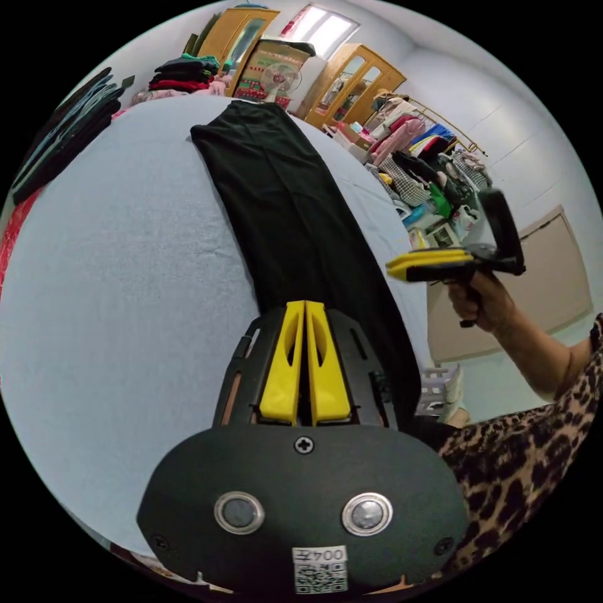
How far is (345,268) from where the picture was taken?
25.3 centimetres

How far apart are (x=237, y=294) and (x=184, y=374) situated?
9.6 centimetres

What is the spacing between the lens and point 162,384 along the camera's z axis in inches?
4.66

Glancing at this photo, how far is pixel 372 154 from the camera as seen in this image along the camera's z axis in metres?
1.553

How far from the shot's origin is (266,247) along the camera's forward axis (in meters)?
0.199

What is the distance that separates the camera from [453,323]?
1543mm

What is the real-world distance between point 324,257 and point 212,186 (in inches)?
7.85

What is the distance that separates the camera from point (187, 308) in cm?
15.0

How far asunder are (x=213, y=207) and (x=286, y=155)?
0.713 feet

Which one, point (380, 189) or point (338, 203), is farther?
point (380, 189)

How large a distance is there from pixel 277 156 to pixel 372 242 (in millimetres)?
266

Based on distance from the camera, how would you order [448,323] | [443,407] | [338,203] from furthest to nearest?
1. [448,323]
2. [443,407]
3. [338,203]

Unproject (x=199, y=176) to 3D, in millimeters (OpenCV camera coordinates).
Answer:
(-163, -201, 199)

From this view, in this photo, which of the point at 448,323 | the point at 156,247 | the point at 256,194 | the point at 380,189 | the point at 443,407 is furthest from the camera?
the point at 448,323

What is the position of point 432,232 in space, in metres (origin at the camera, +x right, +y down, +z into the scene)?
(1.266, -0.751, 1.397)

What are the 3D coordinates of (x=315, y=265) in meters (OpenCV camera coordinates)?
(0.012, -0.054, 0.224)

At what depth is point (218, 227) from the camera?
0.191 m

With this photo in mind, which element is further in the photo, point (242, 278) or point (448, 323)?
point (448, 323)

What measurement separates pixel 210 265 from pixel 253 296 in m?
0.059

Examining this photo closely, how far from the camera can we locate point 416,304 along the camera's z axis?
1.156ft

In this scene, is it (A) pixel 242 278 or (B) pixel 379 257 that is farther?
(B) pixel 379 257

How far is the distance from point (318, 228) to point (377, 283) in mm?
134

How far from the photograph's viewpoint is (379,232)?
0.380 metres
